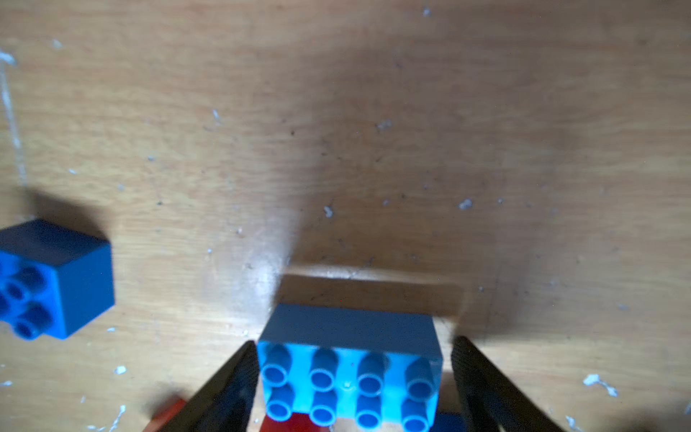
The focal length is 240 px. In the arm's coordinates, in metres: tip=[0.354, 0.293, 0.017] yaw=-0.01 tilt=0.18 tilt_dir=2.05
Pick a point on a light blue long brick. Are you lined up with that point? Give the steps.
Light blue long brick: at (351, 382)
Going straight down, the gripper lands at: (350, 352)
Offset right in the image ≈ 0.001 m
Offset up in the image ≈ -0.001 m
Image right, in the arm's axes = (cos(yaw), sin(yaw)) = (cos(-0.01), sin(-0.01)) = (1.000, -0.010)
Image up, in the arm's axes = (-sin(yaw), cos(yaw)) = (0.010, 1.000)
Move = offset right × image right + offset up × image up = 0.001 × (1.000, -0.010) + (-0.001) × (0.010, 1.000) = (0.001, -0.001) m
Target = tip + move = (0.354, 0.293) + (0.001, -0.001) = (0.355, 0.292) m
Distance to move = √(0.001² + (-0.001)²) = 0.001 m
Lined up (within 0.02 m)? 0.001 < 0.02, so yes
